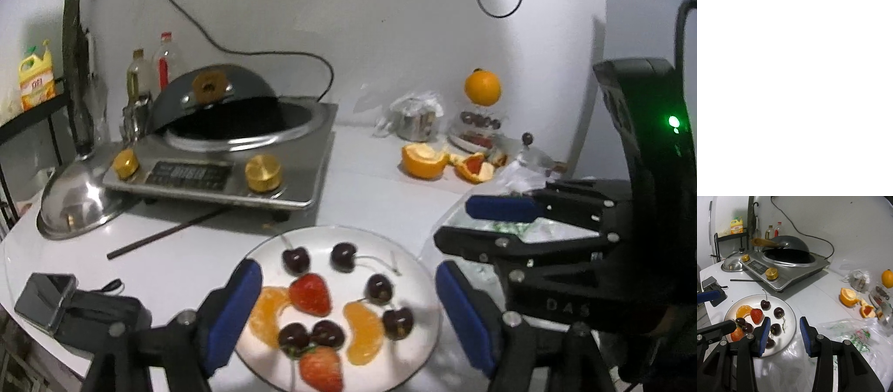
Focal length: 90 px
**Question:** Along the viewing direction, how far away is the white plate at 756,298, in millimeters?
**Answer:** ~264 mm

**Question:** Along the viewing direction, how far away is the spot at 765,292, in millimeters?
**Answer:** ~332 mm

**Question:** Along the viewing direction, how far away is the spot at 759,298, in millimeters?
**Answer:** ~267 mm

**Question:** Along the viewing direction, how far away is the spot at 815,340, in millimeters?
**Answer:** ~77 mm

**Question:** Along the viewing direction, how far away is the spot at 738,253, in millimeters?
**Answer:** ~489 mm

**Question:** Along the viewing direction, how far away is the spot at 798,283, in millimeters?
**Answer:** ~412 mm

